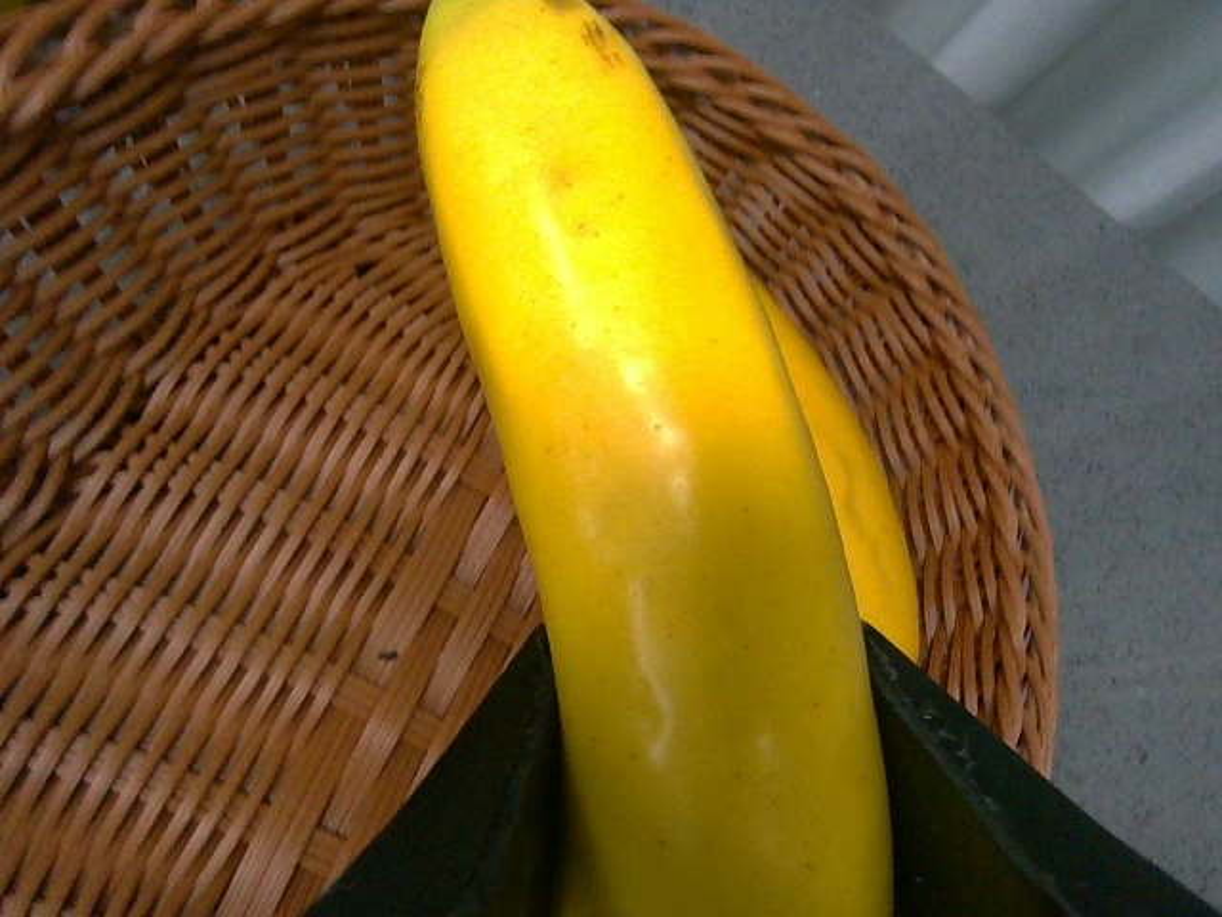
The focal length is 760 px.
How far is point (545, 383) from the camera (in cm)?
7.9
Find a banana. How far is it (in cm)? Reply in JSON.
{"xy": [728, 784], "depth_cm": 7.1}
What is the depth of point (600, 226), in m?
0.081
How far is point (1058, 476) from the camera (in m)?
0.309
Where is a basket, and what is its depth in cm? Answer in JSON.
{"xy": [270, 587], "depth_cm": 17.7}
